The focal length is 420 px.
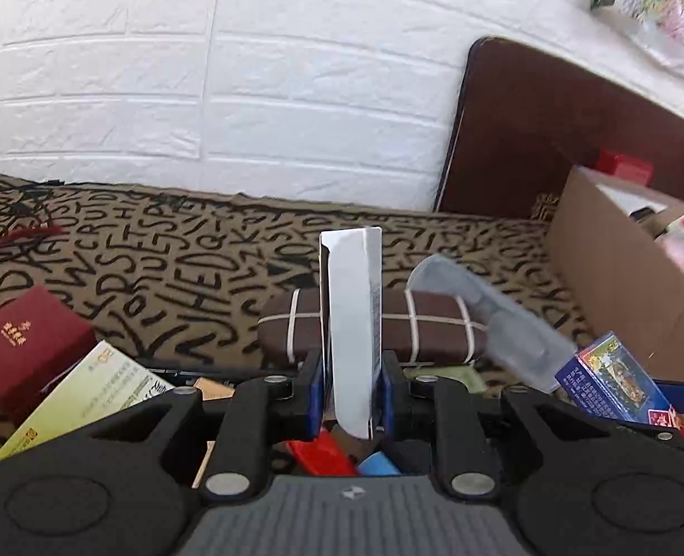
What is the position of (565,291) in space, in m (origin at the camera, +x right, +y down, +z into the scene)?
(0.246, 0.015, 0.413)

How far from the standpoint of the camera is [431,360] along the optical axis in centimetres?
26.7

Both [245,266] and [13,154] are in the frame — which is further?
[13,154]

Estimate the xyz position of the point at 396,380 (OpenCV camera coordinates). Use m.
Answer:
(0.015, 0.028, 0.112)

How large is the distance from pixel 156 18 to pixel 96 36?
3.19 inches

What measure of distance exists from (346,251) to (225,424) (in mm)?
66

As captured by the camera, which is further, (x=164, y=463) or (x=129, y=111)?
(x=129, y=111)

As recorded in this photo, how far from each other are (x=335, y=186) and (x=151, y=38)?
0.309 metres

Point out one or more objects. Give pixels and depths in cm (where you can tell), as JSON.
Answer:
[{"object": "brown headboard", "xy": [563, 124], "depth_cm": 51.9}, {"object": "brown checked case", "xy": [429, 332], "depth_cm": 27.0}, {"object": "red jewellery box", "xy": [23, 342], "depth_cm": 18.9}, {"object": "open cardboard box", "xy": [647, 293], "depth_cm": 27.8}, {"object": "thin medicine box", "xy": [351, 326], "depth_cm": 12.5}, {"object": "clear plastic cup", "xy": [497, 321]}]

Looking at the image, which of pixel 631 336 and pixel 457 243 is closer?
pixel 631 336

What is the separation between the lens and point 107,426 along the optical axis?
3.02 inches

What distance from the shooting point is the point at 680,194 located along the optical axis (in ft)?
2.018

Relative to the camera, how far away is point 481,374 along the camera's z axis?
0.277 meters

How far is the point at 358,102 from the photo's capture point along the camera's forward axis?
48.7 centimetres

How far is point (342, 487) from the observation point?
0.062 m

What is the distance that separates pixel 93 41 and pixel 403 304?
47.2cm

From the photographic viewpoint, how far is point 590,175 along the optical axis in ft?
1.450

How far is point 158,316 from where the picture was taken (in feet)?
0.920
